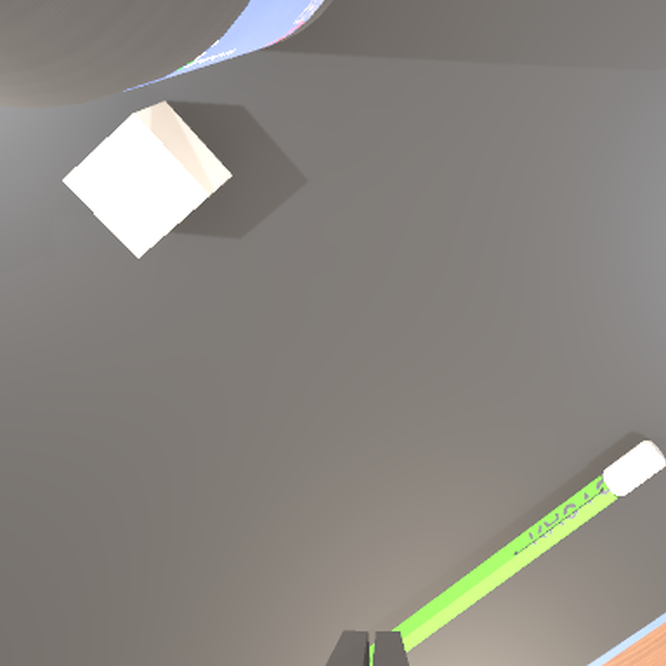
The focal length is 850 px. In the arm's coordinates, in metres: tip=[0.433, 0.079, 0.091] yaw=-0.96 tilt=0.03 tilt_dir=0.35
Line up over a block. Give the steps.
Block: pixel (148, 177)
Spot straight below the gripper: (406, 350)
Offset right in the image ≈ -0.047 m
Offset up in the image ≈ 0.044 m
Image right, in the arm's axes = (cos(yaw), sin(yaw)) = (cos(-0.96), sin(-0.96)) = (0.574, -0.819)
Image up, in the arm's axes = (-sin(yaw), cos(yaw)) = (0.819, 0.574)
Move = offset right × image right + offset up × image up = -0.047 × (0.574, -0.819) + 0.044 × (0.819, 0.574) = (0.009, 0.064) m
New position = tip + move = (0.433, 0.079) + (0.009, 0.064) = (0.442, 0.143) m
Distance to move = √(0.009² + 0.064²) = 0.065 m
Lined up before the move (within 0.02 m)? 0.065 ≥ 0.02, so no
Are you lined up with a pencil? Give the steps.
Pencil: pixel (533, 541)
Spot straight below the gripper: (406, 350)
Offset right in the image ≈ 0.029 m
Offset up in the image ≈ -0.049 m
Image right, in the arm's axes = (cos(yaw), sin(yaw)) = (cos(-0.96), sin(-0.96)) = (0.574, -0.819)
Image up, in the arm's axes = (-sin(yaw), cos(yaw)) = (0.819, 0.574)
Move = offset right × image right + offset up × image up = 0.029 × (0.574, -0.819) + (-0.049) × (0.819, 0.574) = (-0.023, -0.052) m
New position = tip + move = (0.433, 0.079) + (-0.023, -0.052) = (0.410, 0.027) m
Distance to move = √((-0.023)² + (-0.052)²) = 0.057 m
Lined up (within 0.02 m)? 0.057 ≥ 0.02, so no
